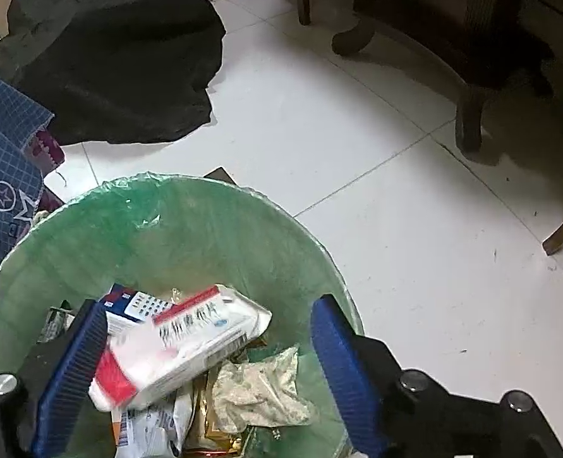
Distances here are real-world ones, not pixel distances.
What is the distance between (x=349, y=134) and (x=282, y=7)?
751mm

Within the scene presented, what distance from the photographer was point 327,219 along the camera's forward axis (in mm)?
804

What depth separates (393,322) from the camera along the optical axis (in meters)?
0.68

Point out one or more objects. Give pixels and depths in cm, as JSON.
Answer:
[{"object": "crumpled wrapper", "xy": [263, 388], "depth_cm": 23.5}, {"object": "black cover", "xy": [112, 47], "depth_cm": 92.3}, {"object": "blue-and-white box", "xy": [134, 303], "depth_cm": 28.7}, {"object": "green bag liner", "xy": [175, 179], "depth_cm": 24.7}, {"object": "blurred white-and-red medicine box", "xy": [181, 344], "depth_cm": 25.8}]

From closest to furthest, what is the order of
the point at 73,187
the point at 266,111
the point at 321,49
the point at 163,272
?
the point at 163,272, the point at 73,187, the point at 266,111, the point at 321,49

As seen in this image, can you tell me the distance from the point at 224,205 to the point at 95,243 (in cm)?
10.3

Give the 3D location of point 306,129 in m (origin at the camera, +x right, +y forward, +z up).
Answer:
(0.066, 0.949, 0.245)

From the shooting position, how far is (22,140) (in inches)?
19.13

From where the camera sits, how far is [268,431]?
9.74 inches

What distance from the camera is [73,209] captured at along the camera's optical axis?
241 millimetres

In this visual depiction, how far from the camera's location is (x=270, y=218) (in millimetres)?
236

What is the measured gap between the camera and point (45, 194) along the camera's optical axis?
453 mm

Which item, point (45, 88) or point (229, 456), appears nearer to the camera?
point (229, 456)

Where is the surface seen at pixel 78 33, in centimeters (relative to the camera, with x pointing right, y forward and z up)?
(-52.8, 84.2, 53.1)

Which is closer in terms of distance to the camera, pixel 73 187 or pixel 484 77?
pixel 484 77

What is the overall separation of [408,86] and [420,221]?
1.505ft

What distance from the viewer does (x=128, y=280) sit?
29.6cm

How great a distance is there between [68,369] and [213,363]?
18.4 centimetres
